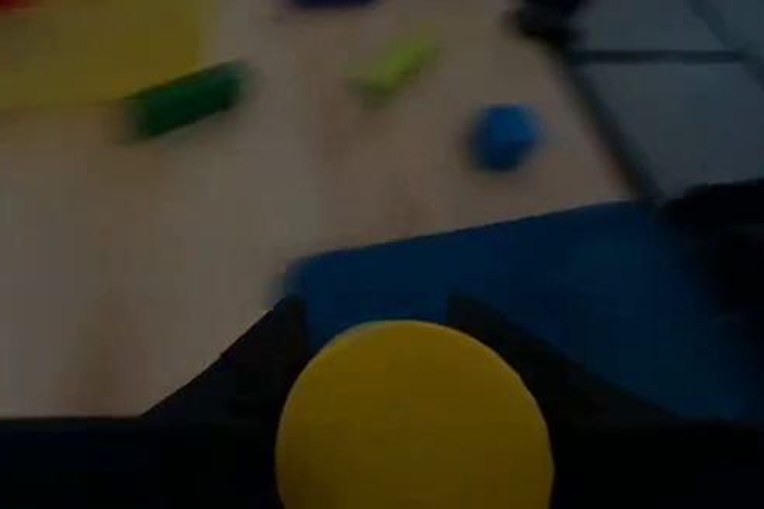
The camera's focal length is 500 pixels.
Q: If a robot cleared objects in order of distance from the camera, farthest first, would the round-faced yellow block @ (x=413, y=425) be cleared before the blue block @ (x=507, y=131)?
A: No.
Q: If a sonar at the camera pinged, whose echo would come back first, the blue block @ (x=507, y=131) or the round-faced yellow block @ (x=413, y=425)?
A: The round-faced yellow block.
